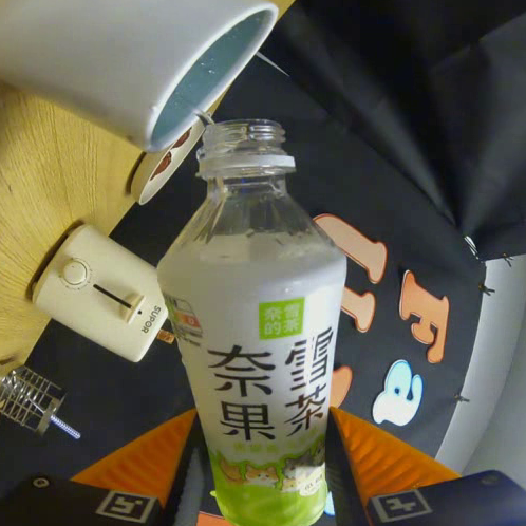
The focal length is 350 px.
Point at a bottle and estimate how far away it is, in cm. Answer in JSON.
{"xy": [251, 269], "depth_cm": 8.2}
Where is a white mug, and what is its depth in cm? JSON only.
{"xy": [115, 29], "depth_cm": 6.0}
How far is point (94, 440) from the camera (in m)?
0.495
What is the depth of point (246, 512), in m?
0.113
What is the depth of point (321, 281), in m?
0.086
